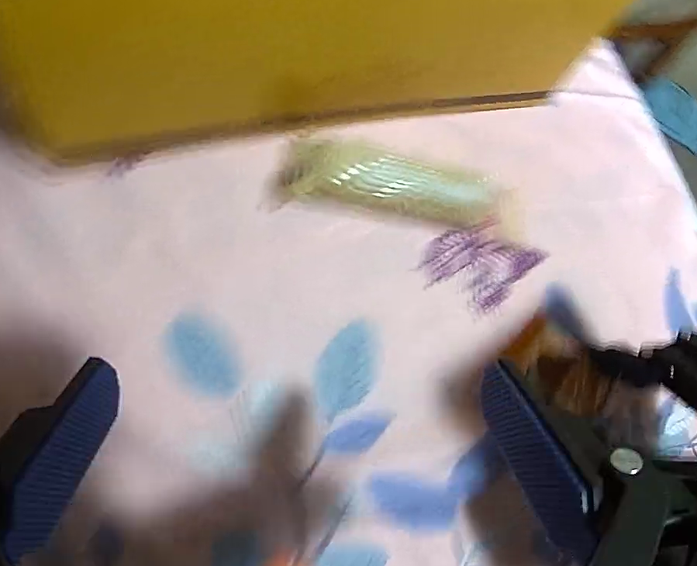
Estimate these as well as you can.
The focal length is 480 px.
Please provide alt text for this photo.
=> A slightly blurred view between two gripper fingers shows a shiny wrapped item and a large yellow object on a pale cloth printed with leaves.
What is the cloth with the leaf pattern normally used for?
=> It is normally used to cover and protect a surface such as a table.
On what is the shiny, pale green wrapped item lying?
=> On a leaf-patterned cloth.
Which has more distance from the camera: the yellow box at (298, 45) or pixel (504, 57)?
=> pixel (504, 57)
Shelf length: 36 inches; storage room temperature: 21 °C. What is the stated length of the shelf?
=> The stated length of the shelf is 36 inches.
